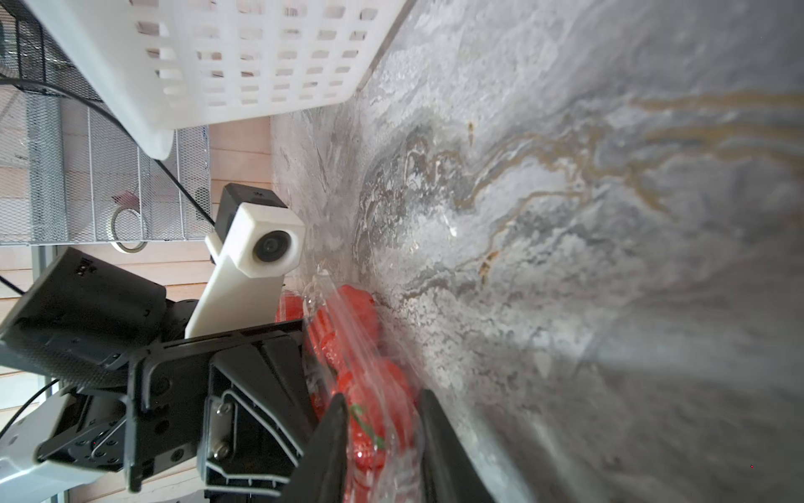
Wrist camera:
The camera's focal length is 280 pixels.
Is the white perforated basket at (182, 63) on the gripper's line, within 2 inches? True or false? Answer: false
how far do the fingers have to go forward to get to the white perforated basket at (182, 63)
No need to be exact. Say it as you would aloud. Answer: two inches
